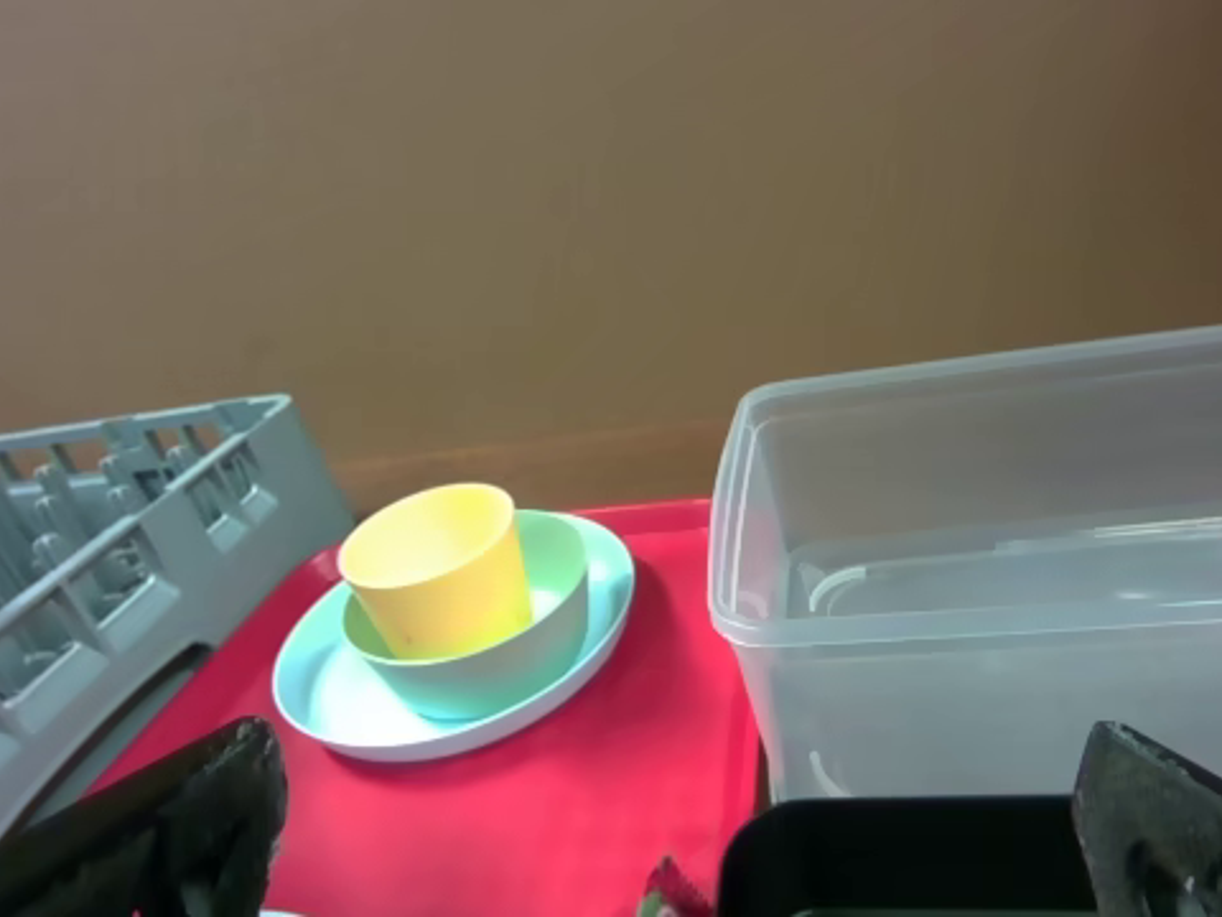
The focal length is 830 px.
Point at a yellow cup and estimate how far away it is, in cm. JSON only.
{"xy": [428, 559], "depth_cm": 34.8}
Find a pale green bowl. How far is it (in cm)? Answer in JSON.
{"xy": [469, 686], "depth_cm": 34.6}
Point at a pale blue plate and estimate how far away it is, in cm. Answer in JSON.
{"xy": [339, 704], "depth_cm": 39.6}
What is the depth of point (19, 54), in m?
0.583
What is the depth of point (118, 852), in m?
0.068
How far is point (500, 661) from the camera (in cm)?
34.5
